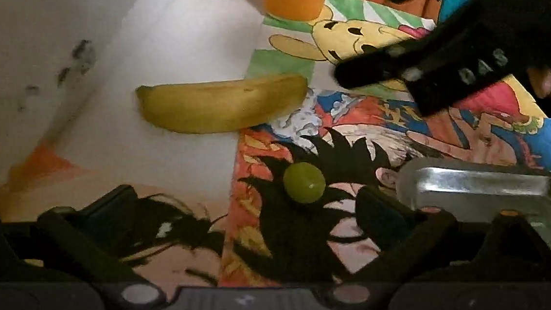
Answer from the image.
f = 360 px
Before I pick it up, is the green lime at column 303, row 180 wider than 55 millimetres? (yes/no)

No.

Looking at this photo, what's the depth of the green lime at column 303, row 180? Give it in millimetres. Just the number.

219

